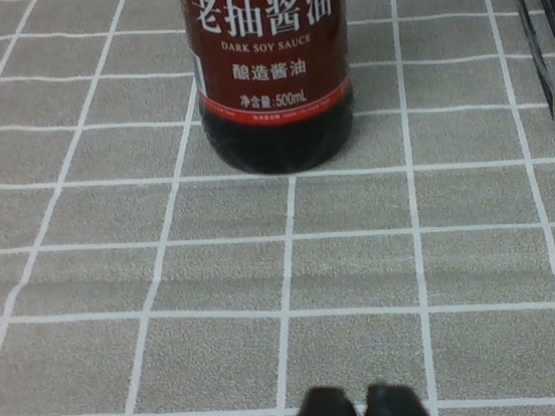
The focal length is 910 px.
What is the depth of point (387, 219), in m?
0.35
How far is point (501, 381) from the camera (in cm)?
28.7
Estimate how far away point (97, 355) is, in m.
0.30
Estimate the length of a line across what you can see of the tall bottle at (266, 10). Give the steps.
True span ≈ 5.9 cm
Endpoints: (184, 16), (344, 5)
Apparent span = √((344 − 184)² + (16 − 5)²) = 160 px
